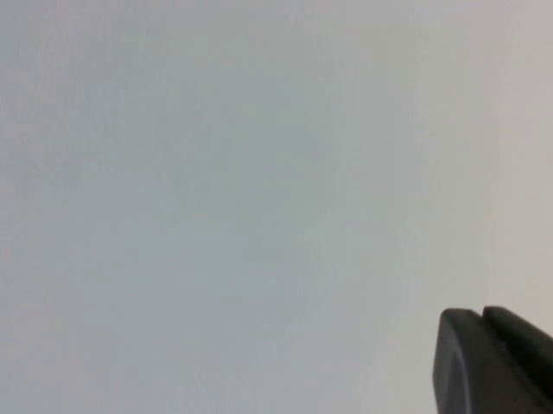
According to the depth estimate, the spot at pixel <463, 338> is 9.6 centimetres from the camera.
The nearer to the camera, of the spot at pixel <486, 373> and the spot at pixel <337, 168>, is the spot at pixel <486, 373>.
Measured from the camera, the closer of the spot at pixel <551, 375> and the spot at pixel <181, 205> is the spot at pixel <551, 375>.
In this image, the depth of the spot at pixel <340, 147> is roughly 43.4 centimetres.
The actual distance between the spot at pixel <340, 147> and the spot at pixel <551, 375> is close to 35.9 centimetres.
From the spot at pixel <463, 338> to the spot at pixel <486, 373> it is 1.4 centimetres.
